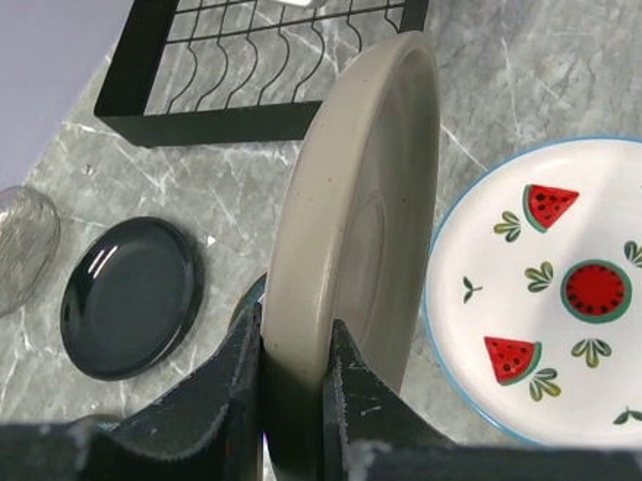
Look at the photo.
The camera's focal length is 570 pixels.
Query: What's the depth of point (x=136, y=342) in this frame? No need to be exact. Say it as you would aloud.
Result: Twenty inches
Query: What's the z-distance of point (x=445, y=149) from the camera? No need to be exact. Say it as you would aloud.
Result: Eighteen inches
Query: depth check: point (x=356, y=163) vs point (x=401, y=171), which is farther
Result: Point (x=401, y=171)
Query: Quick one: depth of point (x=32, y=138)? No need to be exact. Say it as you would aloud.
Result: Twenty-six inches
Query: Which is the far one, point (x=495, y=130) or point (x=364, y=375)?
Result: Point (x=495, y=130)
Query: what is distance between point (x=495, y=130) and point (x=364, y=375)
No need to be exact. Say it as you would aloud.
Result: Fifteen inches
